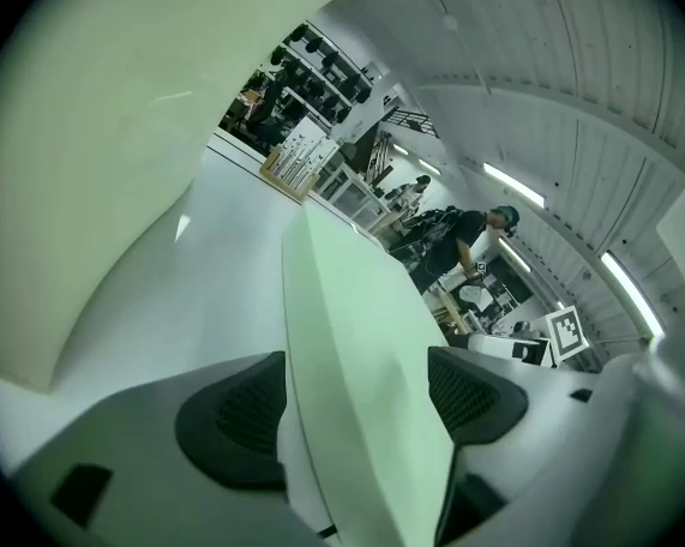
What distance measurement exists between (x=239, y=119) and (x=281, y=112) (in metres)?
0.739

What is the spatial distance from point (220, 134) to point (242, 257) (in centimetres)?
30.9

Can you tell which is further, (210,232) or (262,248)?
(262,248)

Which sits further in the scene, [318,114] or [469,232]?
[318,114]

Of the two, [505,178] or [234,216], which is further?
[505,178]

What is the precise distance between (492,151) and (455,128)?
0.969 m

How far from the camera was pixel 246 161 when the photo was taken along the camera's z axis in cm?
29.0

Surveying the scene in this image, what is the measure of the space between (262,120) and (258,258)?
2602mm

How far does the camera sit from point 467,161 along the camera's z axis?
3.130m

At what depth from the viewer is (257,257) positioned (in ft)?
0.633

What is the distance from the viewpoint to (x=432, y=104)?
2360mm

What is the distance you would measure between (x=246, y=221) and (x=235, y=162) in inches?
5.92

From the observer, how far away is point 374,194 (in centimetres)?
225.9

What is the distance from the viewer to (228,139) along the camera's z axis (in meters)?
0.285

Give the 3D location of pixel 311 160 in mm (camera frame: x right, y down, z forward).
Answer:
(-65, -223, 320)

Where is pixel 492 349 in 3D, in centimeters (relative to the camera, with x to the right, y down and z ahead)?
(17.6, 9.4, 16.7)

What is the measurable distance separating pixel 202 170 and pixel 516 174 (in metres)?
3.912

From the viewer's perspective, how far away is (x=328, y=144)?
1.020ft

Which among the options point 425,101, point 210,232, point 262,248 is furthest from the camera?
point 425,101

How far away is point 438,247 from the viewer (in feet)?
4.581

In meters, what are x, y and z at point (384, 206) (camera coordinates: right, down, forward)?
(0.563, -0.905, 2.315)

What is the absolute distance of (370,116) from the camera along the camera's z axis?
3843 millimetres

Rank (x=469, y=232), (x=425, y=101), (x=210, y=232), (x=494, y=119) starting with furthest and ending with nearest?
(x=425, y=101) → (x=494, y=119) → (x=469, y=232) → (x=210, y=232)
